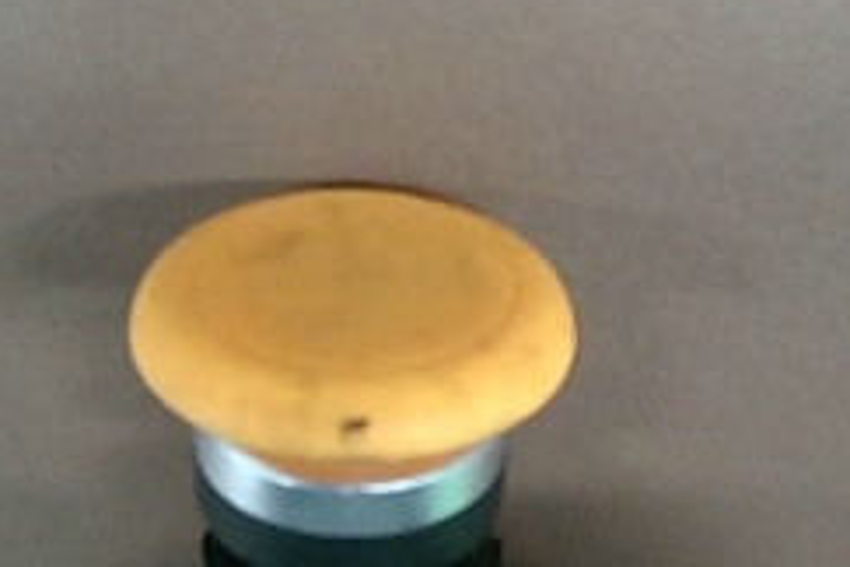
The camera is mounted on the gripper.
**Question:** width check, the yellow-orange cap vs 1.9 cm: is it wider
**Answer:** yes

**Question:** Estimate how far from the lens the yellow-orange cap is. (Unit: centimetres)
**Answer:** about 11.1 cm

